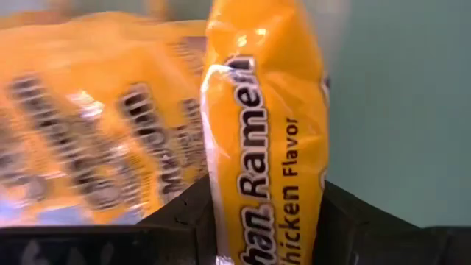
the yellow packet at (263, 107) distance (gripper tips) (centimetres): 5.5
